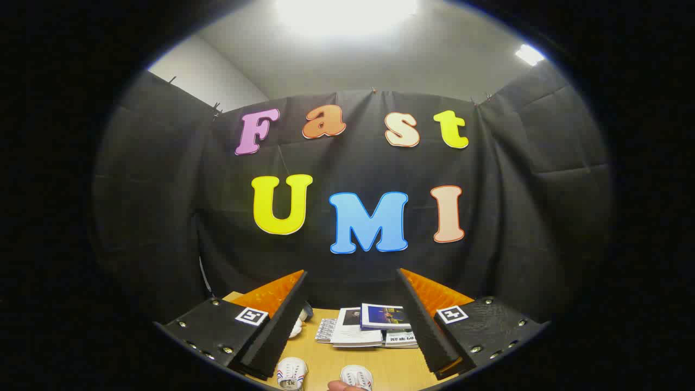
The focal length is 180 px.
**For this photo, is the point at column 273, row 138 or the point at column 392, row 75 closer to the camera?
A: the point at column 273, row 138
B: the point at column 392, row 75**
A

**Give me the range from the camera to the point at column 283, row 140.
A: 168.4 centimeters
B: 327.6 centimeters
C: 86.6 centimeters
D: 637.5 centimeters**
C

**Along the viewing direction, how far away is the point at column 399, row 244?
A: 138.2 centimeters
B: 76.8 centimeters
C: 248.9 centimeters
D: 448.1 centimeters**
B

